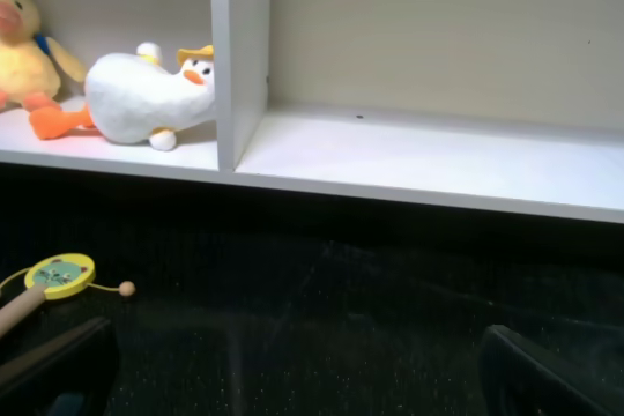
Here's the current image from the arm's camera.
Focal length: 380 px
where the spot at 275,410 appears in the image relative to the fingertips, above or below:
below
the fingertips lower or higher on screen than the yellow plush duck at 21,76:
lower
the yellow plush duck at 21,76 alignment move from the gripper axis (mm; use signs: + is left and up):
288, 14
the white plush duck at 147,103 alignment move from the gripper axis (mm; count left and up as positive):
134, 3
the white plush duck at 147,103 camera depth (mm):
321
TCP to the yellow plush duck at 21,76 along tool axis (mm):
322
